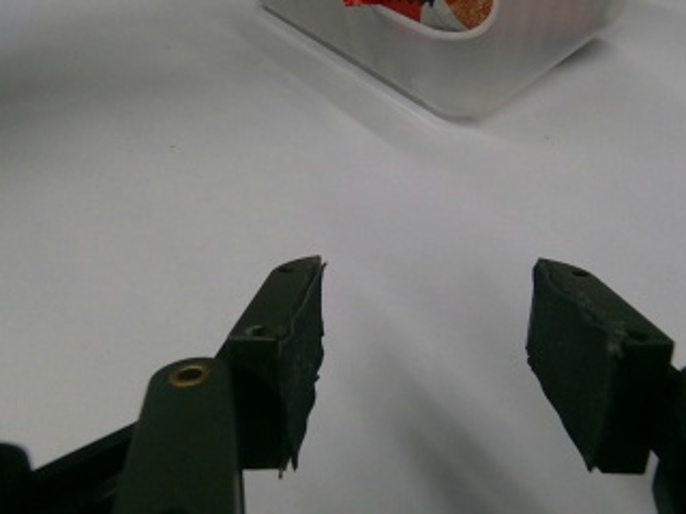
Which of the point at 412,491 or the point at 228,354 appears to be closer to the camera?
the point at 228,354

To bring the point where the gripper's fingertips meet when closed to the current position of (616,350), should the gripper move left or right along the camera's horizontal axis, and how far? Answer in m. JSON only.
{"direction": "right", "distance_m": 0.022}

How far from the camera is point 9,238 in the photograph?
8.31 inches

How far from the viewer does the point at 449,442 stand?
0.13 m

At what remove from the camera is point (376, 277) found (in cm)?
17.2

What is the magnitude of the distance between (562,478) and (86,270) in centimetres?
18.4

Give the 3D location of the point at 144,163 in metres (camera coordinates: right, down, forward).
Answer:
(-0.095, -0.045, 0.233)

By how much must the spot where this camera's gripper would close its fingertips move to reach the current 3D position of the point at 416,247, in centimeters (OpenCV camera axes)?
(1.1, -1.0, 6.7)

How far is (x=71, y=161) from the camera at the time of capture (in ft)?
0.79

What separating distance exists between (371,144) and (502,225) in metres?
0.08

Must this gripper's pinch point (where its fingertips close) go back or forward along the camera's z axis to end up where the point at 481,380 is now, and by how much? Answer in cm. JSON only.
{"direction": "forward", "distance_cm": 3.1}

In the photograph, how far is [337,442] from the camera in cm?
13.7

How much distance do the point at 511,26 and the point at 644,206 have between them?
93mm

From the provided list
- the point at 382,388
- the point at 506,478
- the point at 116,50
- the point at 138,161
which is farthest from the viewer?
the point at 116,50

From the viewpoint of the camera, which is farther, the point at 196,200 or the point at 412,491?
the point at 196,200

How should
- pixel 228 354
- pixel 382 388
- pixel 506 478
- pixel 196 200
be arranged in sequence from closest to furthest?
pixel 228 354, pixel 506 478, pixel 382 388, pixel 196 200

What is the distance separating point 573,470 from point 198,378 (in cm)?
10.7

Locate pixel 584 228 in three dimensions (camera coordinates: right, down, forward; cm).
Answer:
(9.4, -1.1, 17.4)

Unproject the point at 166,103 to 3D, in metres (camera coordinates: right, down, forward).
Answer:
(-0.097, -0.085, 0.265)

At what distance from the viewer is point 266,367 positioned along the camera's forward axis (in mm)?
72

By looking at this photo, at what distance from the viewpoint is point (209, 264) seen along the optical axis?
187mm

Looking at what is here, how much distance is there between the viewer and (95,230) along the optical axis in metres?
0.21

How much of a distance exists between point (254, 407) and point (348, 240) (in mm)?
116

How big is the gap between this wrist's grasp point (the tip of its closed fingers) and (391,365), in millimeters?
48

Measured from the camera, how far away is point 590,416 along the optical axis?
0.233 ft

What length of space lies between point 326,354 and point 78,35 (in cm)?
31.4

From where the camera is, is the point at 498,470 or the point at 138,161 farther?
the point at 138,161
